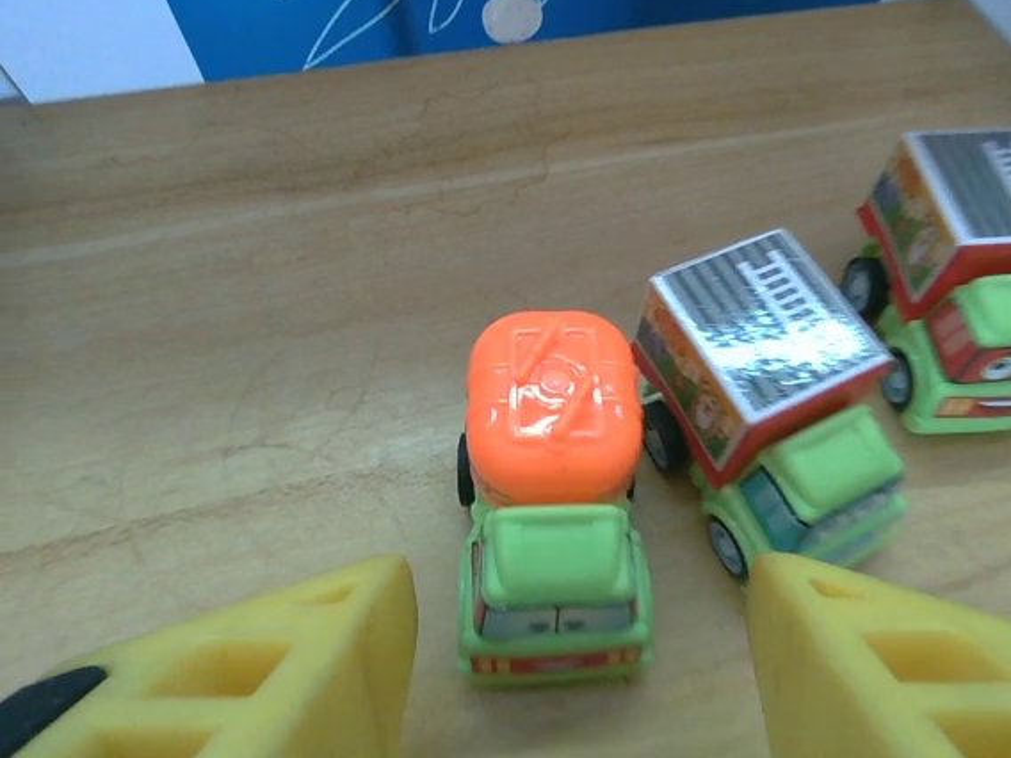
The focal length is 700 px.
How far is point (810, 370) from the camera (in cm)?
10.1
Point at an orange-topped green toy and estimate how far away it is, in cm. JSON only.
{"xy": [556, 596], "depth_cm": 9.1}
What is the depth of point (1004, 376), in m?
0.12
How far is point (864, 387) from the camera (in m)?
0.10
